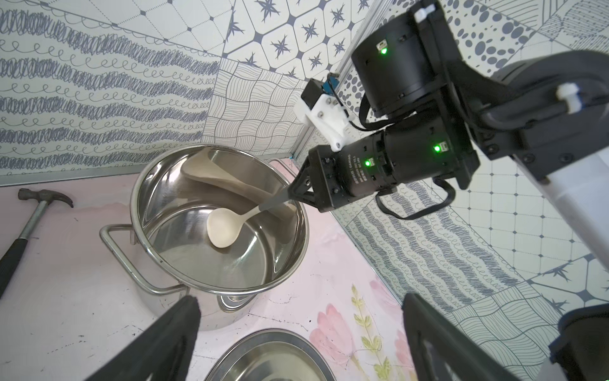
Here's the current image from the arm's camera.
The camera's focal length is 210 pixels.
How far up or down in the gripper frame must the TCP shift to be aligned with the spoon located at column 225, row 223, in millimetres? The gripper should go 186 millimetres down.
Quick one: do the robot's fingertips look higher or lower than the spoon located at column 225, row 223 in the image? In the image, the robot's fingertips appear lower than the spoon located at column 225, row 223.
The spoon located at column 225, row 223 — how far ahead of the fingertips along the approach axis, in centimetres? The spoon located at column 225, row 223: 31.2 centimetres.
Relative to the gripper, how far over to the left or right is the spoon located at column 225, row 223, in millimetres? About 161 millimetres left, I think.
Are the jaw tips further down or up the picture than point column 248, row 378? In the picture, the jaw tips appear further up.
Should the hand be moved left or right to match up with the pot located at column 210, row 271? For the pot located at column 210, row 271, it's left.
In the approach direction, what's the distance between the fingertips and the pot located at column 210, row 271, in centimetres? Still 23.5 centimetres.
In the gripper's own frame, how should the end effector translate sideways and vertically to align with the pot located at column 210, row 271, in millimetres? You'd move 174 millimetres left and 238 millimetres down.
